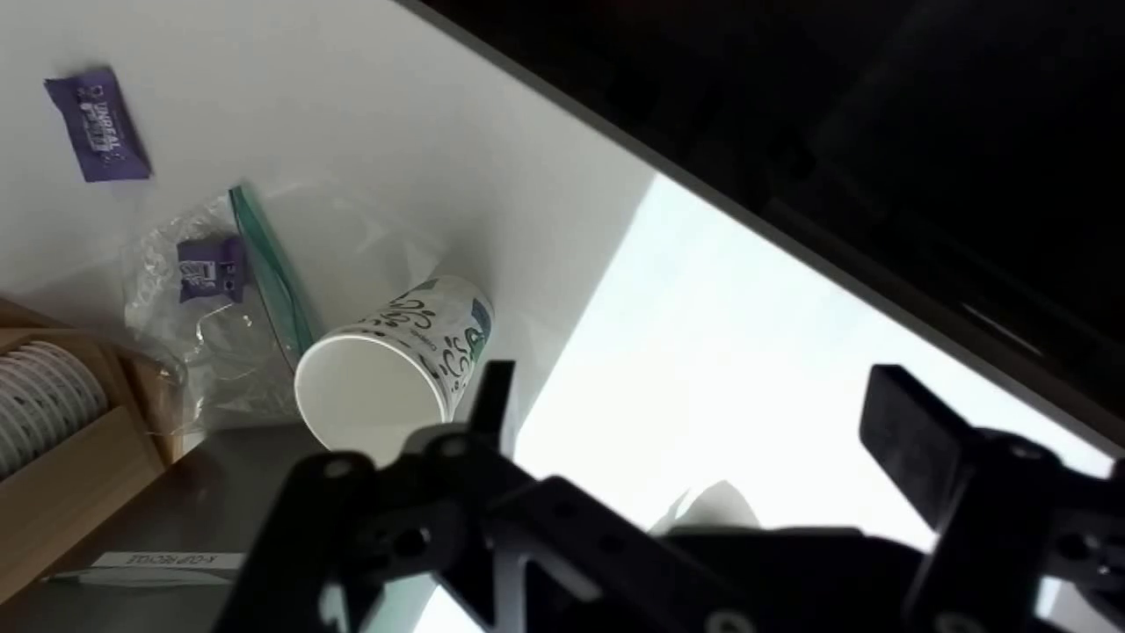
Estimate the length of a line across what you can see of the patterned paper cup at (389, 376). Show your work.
Actual size ≈ 13.6 cm
Edges: (312, 432), (489, 305)
Apparent size = √((489 − 312)² + (432 − 305)²) = 218 px
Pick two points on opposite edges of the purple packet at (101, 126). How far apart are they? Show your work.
Actual size ≈ 4.1 cm
Edges: (70, 139), (127, 116)
Apparent size = √((127 − 70)² + (139 − 116)²) = 61 px
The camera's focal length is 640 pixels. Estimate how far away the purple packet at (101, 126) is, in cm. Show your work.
Distance = focal length × actual size ÷ apparent size = 640 × 4.1 ÷ 61 = 43.0 cm
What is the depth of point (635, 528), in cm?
8.8
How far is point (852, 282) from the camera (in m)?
0.401
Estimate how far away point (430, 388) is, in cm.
34.0
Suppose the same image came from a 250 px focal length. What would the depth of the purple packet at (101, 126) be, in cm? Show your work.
Distance = focal length × actual size ÷ apparent size = 250 × 4.1 ÷ 61 = 16.8 cm
